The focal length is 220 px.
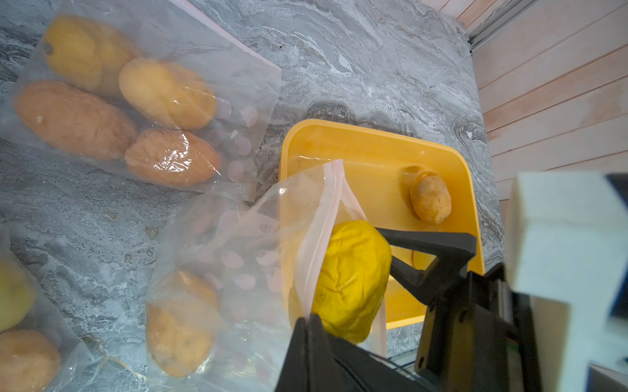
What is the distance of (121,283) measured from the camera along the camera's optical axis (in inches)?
9.24

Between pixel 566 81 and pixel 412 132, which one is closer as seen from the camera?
pixel 412 132

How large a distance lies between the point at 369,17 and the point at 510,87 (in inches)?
16.41

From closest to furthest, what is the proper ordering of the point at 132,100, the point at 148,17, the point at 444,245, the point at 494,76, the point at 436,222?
the point at 444,245 → the point at 132,100 → the point at 148,17 → the point at 436,222 → the point at 494,76

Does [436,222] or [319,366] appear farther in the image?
[436,222]

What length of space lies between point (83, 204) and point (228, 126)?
0.579 ft

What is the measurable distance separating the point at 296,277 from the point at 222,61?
0.328 meters

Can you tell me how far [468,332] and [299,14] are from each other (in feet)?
1.526

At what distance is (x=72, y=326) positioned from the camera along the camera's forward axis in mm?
216

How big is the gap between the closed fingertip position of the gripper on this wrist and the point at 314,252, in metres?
0.029

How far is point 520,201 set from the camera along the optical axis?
0.242 ft

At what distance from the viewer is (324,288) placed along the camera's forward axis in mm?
116

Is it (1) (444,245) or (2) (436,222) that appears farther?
(2) (436,222)

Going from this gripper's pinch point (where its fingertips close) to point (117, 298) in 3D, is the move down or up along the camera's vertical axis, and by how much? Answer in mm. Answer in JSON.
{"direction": "down", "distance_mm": 46}

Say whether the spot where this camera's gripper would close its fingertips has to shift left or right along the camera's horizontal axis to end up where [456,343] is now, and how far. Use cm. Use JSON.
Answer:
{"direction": "right", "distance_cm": 8.3}

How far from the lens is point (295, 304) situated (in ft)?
0.324

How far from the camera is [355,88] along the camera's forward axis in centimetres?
40.6

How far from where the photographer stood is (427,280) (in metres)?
0.150

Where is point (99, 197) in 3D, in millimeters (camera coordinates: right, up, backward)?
(-227, 4, -239)

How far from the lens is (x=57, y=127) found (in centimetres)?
19.4

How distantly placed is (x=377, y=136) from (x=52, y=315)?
407 millimetres

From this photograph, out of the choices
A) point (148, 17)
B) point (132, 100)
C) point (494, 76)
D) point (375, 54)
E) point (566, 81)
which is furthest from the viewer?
point (494, 76)

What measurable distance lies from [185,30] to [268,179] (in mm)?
221

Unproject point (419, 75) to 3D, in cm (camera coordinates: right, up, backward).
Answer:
(24.6, 25.9, -48.6)

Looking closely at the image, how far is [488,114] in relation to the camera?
604 mm

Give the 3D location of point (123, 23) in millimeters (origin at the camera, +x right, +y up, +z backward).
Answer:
(-230, 208, -273)

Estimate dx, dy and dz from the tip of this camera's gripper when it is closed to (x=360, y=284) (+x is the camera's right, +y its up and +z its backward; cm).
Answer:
(2.8, 0.8, -2.2)
